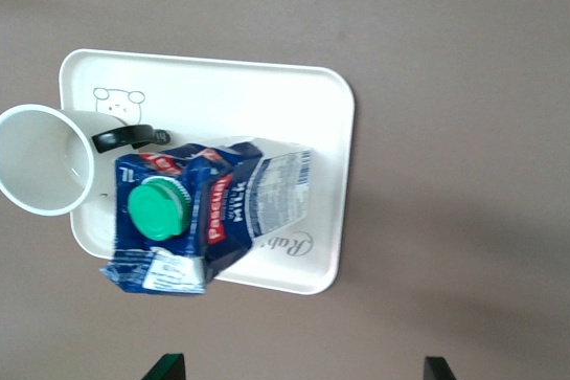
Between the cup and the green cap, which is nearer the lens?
the green cap

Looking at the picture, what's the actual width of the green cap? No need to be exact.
0.03 meters

